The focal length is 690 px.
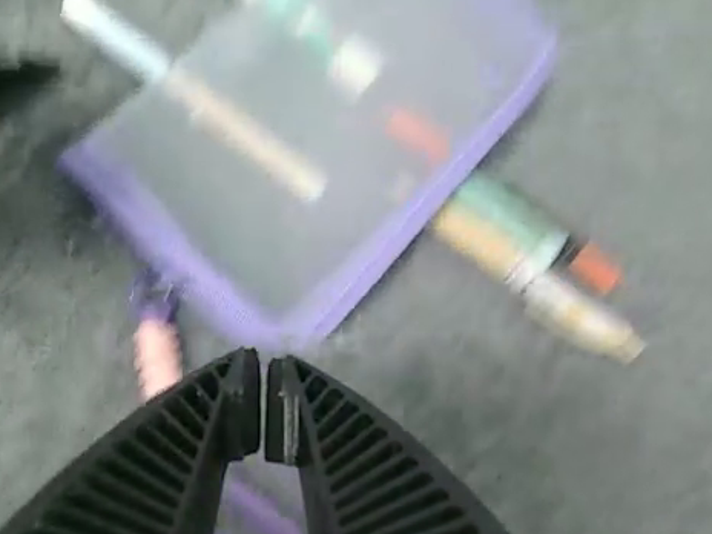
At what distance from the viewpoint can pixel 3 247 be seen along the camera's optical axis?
0.873 ft

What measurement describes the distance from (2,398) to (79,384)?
0.089ft

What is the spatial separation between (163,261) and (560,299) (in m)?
0.185

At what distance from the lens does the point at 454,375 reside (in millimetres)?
315

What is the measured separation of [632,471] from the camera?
1.083ft

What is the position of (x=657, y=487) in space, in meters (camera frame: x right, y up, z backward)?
(0.140, -0.103, -0.332)

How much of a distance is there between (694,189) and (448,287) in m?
0.167

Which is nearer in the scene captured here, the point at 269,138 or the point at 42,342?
the point at 42,342

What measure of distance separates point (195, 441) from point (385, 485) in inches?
1.20

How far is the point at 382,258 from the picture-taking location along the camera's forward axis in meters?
0.317

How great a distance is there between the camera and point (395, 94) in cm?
34.8

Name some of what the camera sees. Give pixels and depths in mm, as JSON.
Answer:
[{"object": "translucent purple pouch", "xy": [321, 152], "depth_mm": 325}, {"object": "orange-tipped pen", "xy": [590, 264], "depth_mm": 347}, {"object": "yellow pen", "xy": [582, 323], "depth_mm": 336}]

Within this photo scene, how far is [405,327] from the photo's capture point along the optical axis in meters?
0.313

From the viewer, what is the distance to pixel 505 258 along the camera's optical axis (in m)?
0.332

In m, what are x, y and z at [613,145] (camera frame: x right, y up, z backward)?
(0.139, 0.066, -0.384)

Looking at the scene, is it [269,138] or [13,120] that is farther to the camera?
[269,138]

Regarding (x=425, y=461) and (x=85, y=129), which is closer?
(x=425, y=461)

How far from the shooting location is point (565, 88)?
386mm
